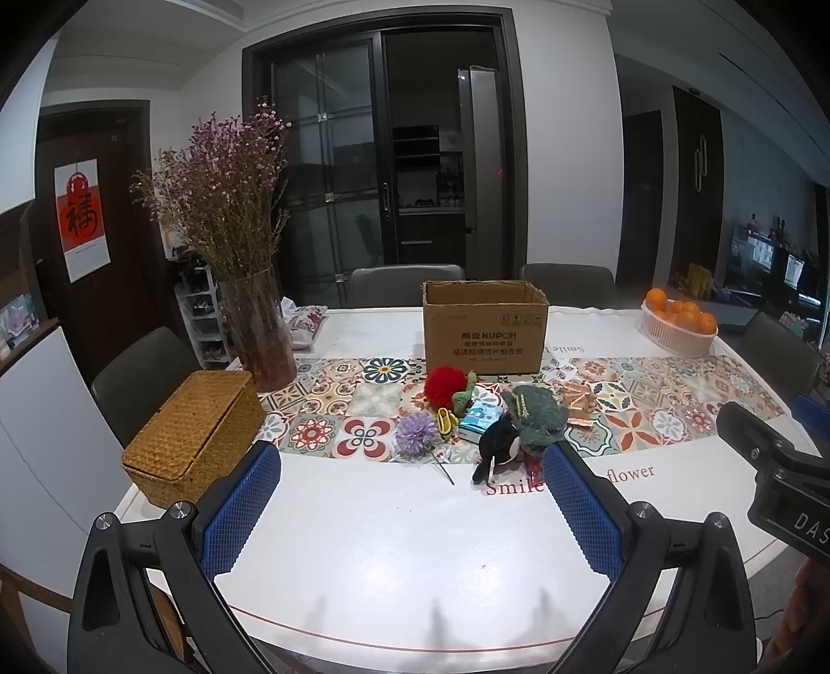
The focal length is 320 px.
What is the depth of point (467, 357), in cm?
59.6
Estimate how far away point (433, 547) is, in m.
0.32
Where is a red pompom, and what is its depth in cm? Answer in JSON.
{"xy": [445, 380], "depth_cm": 50.8}
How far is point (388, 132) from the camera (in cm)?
140.4
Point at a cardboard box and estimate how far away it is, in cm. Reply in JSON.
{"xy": [482, 326], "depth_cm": 56.1}
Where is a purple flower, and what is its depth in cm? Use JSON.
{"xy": [416, 434], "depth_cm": 43.0}
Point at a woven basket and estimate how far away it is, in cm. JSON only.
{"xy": [200, 434], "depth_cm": 37.1}
